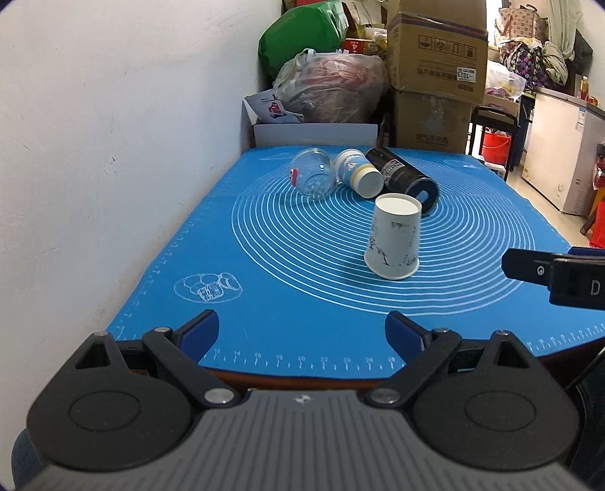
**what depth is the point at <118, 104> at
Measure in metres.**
0.266 m

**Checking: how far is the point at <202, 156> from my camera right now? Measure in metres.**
0.517 m

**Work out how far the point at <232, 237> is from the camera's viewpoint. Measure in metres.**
0.387 m

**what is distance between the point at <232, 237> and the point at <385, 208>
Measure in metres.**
0.216 m

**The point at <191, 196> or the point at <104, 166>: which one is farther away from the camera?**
the point at <191, 196>

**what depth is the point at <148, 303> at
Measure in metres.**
0.283 m

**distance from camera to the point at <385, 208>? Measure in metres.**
0.278 m

